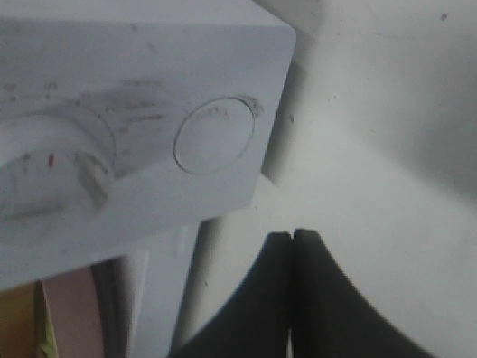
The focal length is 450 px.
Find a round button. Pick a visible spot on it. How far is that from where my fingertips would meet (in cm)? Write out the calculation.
Where the fingertips would meet: pixel (289, 264), depth ≈ 12.0 cm
Round button: pixel (213, 136), depth ≈ 17.4 cm
Ahead = object depth − fingertip depth = 17.4 − 12.0 = 5.4 cm
Right of the fingertips ≈ -2.9 cm
Down from the fingertips ≈ -3.5 cm
Straight-line distance = √(ahead² + right² + down²) = √(5.4² + (-2.9)² + (-3.5)²) = 7.1 cm
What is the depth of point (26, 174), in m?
0.12
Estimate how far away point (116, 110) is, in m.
0.14
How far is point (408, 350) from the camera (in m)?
0.07
